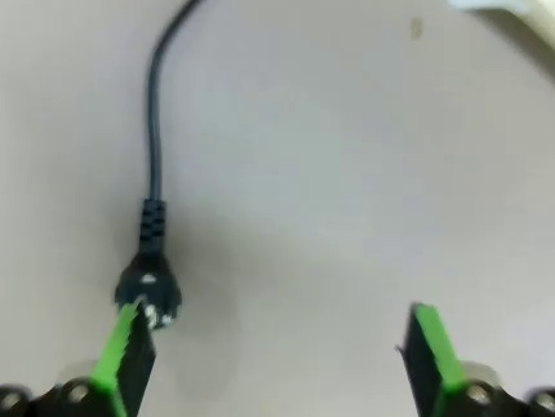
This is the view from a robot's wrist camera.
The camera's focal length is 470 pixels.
Out of the point at 56,71 and the bench @ 362,123, which one is the farther away?
Answer:
bench @ 362,123
Estimate depth: the point at 123,373. [centimeters]
Answer:
11.2
Camera-to-point at 533,225 range? [centimeters]
Answer:
32.4
Is the point at 229,207 more distant from the camera than 50 cm?
Answer:
No
Is the point at 549,74 located more distant from the camera compared to the point at 436,359?
Answer:
Yes
what depth is the point at 198,404 at
[centimeters]
Answer:
28.5
